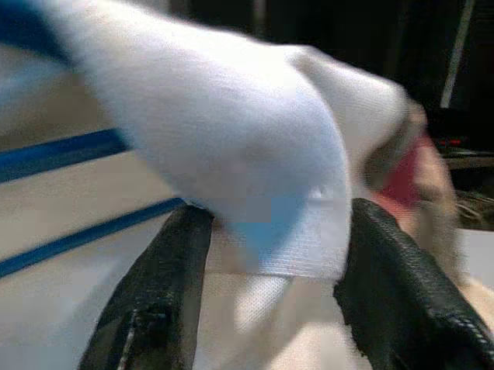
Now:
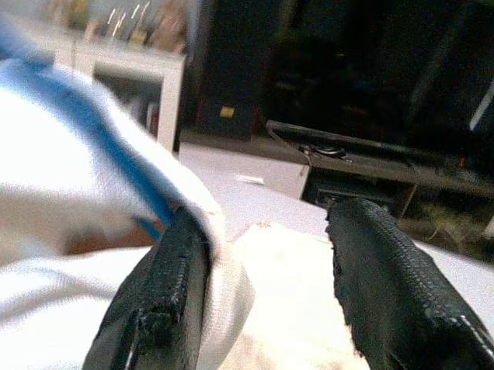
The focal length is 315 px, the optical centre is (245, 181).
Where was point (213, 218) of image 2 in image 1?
moved
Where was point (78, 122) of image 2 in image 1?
out of view
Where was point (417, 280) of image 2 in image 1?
on the gripper
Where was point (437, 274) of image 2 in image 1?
on the gripper
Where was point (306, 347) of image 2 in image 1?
out of view
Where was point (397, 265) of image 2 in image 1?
on the gripper
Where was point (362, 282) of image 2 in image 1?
on the gripper
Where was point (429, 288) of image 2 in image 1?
on the gripper
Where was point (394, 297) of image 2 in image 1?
on the gripper
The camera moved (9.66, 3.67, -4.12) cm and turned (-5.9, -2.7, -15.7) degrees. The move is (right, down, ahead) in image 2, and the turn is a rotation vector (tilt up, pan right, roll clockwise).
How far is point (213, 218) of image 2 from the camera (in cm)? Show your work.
Match in image 1: it moved, so can't triangulate
Depth by eye ≈ 8.6 cm
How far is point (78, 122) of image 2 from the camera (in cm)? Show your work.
Match in image 1: out of view, so can't triangulate
Depth by eye ≈ 9.1 cm
